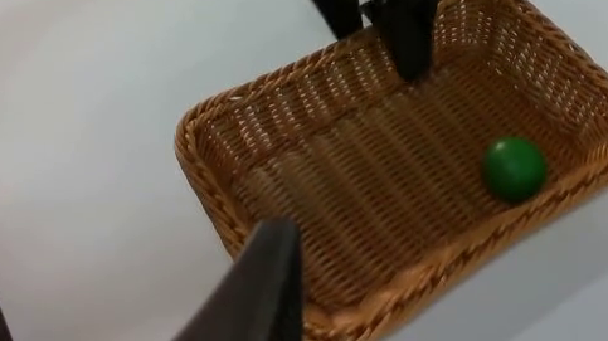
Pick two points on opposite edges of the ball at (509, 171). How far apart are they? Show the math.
Actual span ≈ 4.5 cm
Opposite edges: (488, 188), (539, 150)
Span in pixels = √((539 − 488)² + (188 − 150)²) = 64 px
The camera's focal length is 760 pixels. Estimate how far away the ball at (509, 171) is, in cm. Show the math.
Distance = focal length × actual span ÷ span in pixels = 760 × 4.5 ÷ 64 = 53.4 cm
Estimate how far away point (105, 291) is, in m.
0.505
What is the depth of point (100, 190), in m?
0.554
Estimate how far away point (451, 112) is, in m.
0.600
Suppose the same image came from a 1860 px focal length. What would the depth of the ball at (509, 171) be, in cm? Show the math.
Distance = focal length × actual span ÷ span in pixels = 1860 × 4.5 ÷ 64 = 130.8 cm
